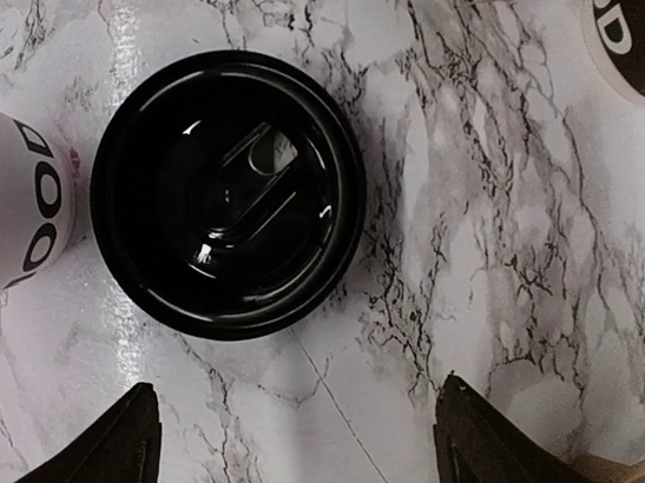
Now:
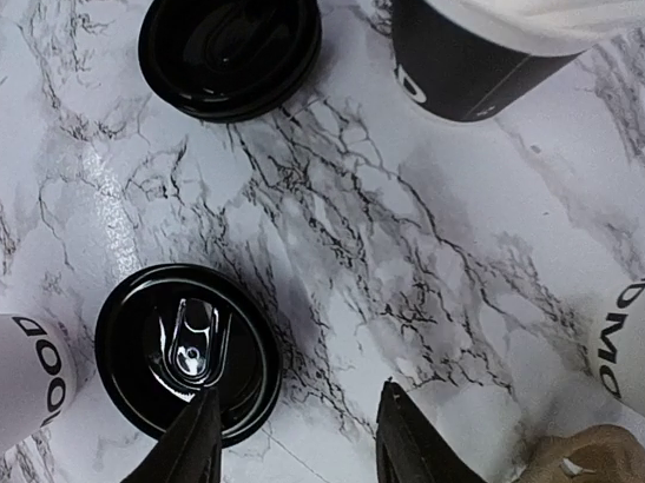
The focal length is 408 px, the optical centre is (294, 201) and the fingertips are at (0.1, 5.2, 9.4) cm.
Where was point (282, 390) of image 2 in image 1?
[360, 321]
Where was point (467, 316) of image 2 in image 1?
[579, 298]
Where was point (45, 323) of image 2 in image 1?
[52, 144]
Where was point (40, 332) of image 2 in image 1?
[45, 152]
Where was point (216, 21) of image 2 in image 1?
out of view
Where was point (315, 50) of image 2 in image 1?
out of view
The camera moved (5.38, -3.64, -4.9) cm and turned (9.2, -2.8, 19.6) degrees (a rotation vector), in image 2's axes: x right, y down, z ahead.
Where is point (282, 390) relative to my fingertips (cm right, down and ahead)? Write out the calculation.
In image 1: (360, 321)
Lens distortion: large, but it mostly cancels out here
With the camera's turn undone = (360, 321) rotated by (-9.2, 2.8, -19.6) degrees = (436, 361)
Disparity in x = 436 - 282 = 154 px
Pixels from centre = 436 - 294 = 142 px
Depth = (focal length · move right - pixels from centre · move ahead) / disparity = (408 · 5.38 - 142 · (-4.9)) / 154 = (2195.04 - (-695.8)) / 154 = 2890.84 / 154 = 18.8 cm
Right of the camera ≈ -0.6 cm
Down from the camera ≈ 9.4 cm
Offset = (right, down, depth) - fingertips = (-0.6, 9.4, 18.8) - (0.1, 5.2, 9.4) = (-0.7, 4.2, 9.4) cm
Is that point where the fingertips would close? no
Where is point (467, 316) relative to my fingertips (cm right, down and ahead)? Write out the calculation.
In image 1: (579, 298)
Lens distortion: too large to triangulate
Depth ≈ 17.7 cm
Right of the camera ≈ 8.2 cm
Down from the camera ≈ 5.5 cm
Offset = (right, down, depth) - fingertips = (8.2, 5.5, 17.7) - (0.1, 5.2, 9.4) = (8.1, 0.3, 8.3) cm
Is that point where the fingertips would close? no
